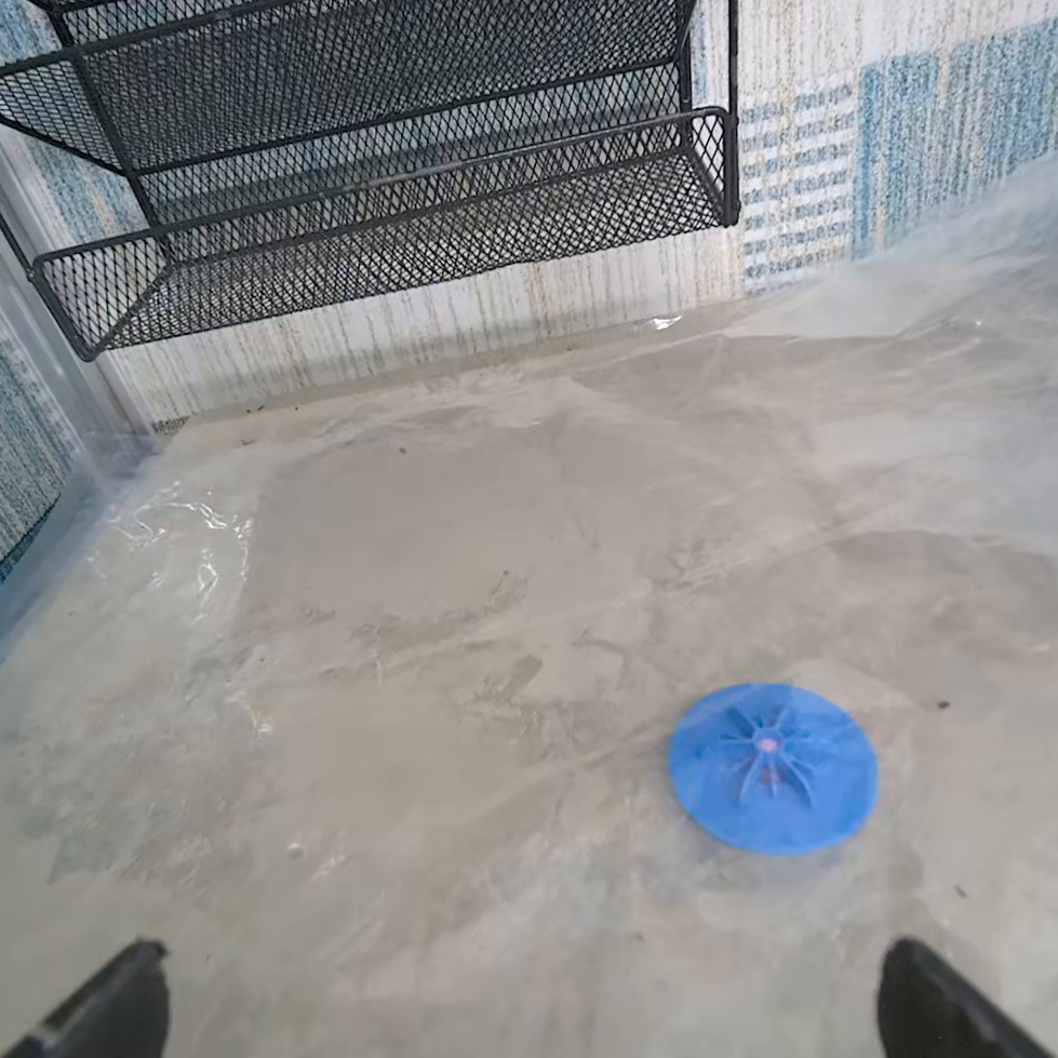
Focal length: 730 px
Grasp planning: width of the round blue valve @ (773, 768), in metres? The span of the round blue valve @ (773, 768) from edge to edge is 0.051m.
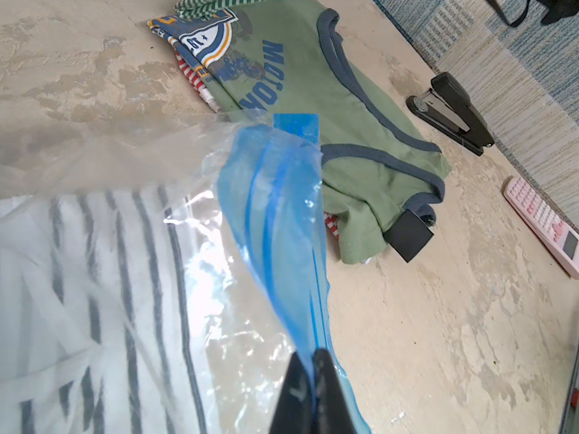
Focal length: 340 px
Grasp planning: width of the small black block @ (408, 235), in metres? The span of the small black block @ (408, 235) from edge to edge is 0.036m.
